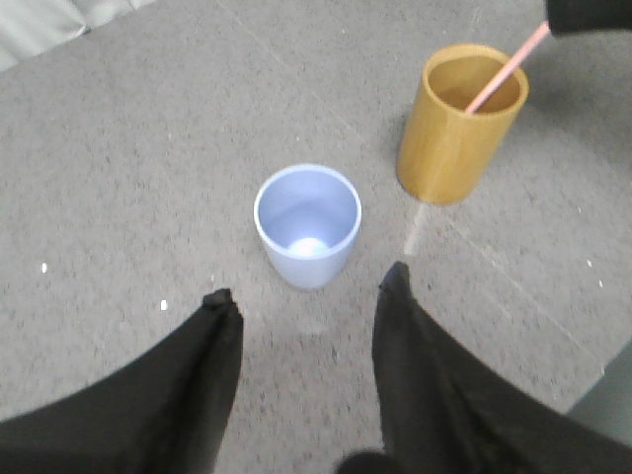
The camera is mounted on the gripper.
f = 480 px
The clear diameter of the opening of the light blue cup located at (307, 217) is 7.1 centimeters.
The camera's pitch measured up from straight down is 26°.
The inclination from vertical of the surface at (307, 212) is 2°.
